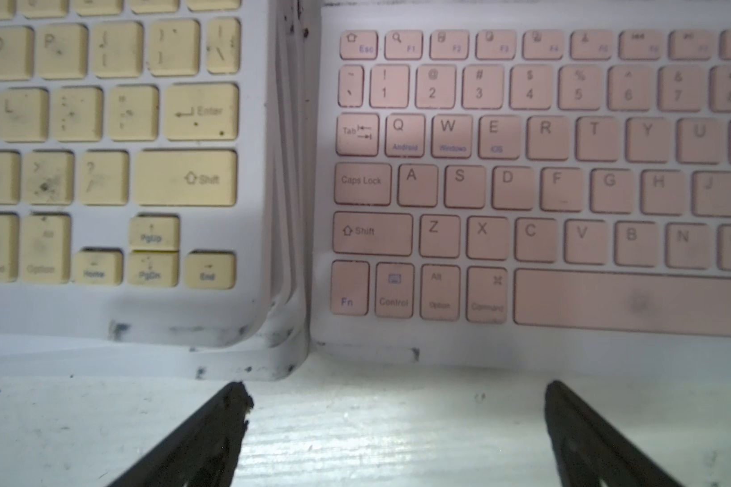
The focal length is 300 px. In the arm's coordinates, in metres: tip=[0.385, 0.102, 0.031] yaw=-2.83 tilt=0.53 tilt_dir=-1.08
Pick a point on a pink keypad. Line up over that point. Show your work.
Pink keypad: at (571, 184)
Spot straight below the gripper: (402, 370)
Error right in the image ≈ 0.062 m
Error up in the image ≈ 0.066 m
Image right, in the arm's axes = (cos(yaw), sin(yaw)) = (cos(-2.83), sin(-2.83)) = (-0.952, -0.307)
Image up, in the arm's axes = (-sin(yaw), cos(yaw)) = (0.307, -0.952)
Move = error right · image right + error up · image up = 0.062 · (-0.952, -0.307) + 0.066 · (0.307, -0.952) = (-0.039, -0.082) m
New position = tip + move = (0.385, 0.102) + (-0.039, -0.082) = (0.346, 0.020) m
Length of the move = √((-0.039)² + (-0.082)²) = 0.091 m
Lined up already (within 0.02 m)? 0.091 ≥ 0.02, so no
